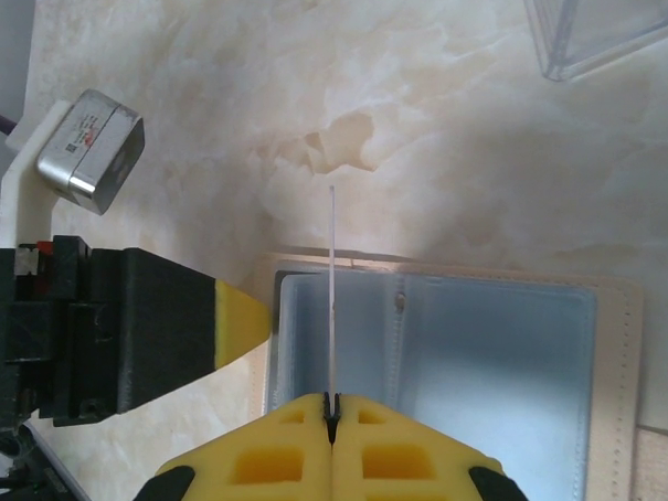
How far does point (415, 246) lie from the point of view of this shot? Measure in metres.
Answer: 0.171 metres
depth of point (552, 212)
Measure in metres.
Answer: 0.140 metres
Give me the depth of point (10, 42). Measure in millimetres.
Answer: 551 millimetres
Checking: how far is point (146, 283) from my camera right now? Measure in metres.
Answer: 0.160 metres
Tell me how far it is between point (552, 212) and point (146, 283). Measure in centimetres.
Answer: 14.3 centimetres
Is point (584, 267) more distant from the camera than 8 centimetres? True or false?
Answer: true
